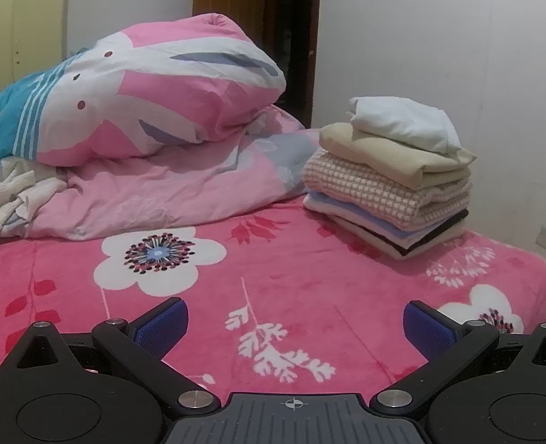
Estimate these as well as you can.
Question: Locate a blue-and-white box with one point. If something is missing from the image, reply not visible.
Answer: not visible

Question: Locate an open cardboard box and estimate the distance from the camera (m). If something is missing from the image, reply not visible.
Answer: not visible

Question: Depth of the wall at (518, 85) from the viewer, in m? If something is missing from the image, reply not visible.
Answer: 0.979

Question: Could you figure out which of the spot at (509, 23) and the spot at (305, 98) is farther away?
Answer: spot at (305, 98)

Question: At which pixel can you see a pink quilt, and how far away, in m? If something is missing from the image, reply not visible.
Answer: (151, 189), 0.714 m

